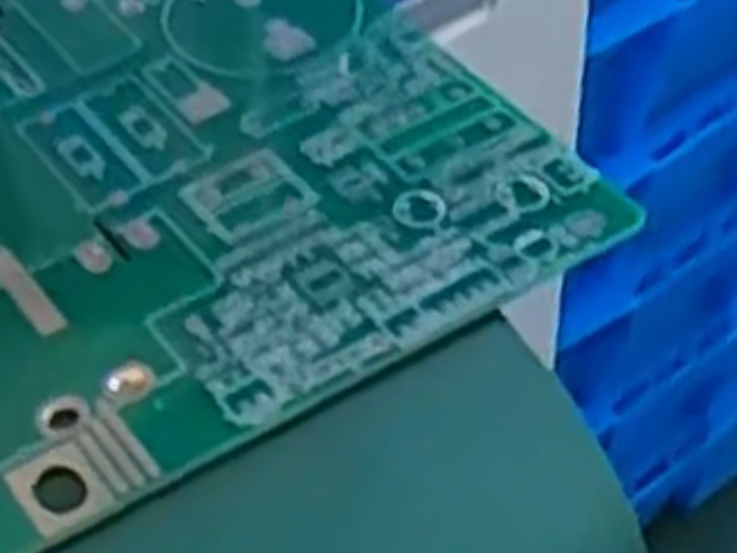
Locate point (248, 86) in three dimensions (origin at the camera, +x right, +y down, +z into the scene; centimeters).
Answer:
(-2.1, -3.3, 29.7)

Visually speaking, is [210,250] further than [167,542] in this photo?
Yes

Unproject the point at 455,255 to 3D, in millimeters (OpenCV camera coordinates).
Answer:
(13, -3, 266)

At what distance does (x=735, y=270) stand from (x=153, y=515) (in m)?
0.956

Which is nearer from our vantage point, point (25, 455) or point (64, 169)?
point (25, 455)

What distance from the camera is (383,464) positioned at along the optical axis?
24.7cm

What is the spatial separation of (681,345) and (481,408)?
2.977 ft

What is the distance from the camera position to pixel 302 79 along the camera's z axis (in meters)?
0.297

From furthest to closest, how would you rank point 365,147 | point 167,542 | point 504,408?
1. point 365,147
2. point 504,408
3. point 167,542

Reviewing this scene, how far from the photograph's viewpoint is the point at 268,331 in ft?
0.837

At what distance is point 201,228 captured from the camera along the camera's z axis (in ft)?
0.889

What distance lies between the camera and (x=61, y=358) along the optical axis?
0.830ft

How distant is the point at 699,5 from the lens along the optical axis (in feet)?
3.033

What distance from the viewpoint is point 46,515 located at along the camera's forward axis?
0.233 metres

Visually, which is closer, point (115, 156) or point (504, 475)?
point (504, 475)

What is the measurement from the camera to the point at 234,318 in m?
0.257

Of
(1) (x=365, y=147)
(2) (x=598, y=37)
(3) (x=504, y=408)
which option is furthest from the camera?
(2) (x=598, y=37)

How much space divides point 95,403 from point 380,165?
0.212 feet

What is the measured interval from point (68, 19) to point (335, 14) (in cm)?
4.9

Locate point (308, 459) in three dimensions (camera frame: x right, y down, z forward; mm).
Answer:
(-8, 26, 244)

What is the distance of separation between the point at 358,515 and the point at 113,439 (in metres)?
0.036

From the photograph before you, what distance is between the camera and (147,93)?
0.966 ft

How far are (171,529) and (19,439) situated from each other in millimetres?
26
